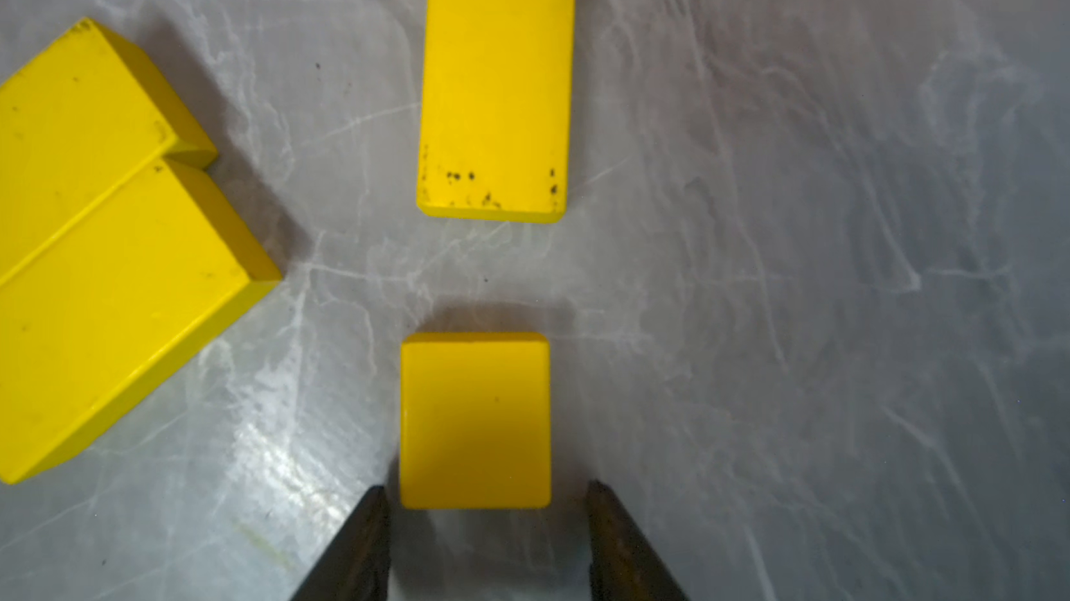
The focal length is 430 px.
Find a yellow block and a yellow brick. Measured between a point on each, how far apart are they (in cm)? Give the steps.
Yellow block: at (499, 52), depth: about 8.9 cm
Yellow brick: at (155, 271), depth: about 8.6 cm
Difference in the image plane: about 8.1 cm
Depth difference = 8.9 - 8.6 = 0.3 cm
Total distance = sqrt(difference in the image plane^2 + depth difference^2) = sqrt(8.1^2 + 0.3^2) = 8.1 cm
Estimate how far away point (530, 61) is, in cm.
8.9
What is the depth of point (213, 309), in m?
0.086
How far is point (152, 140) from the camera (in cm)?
8.7
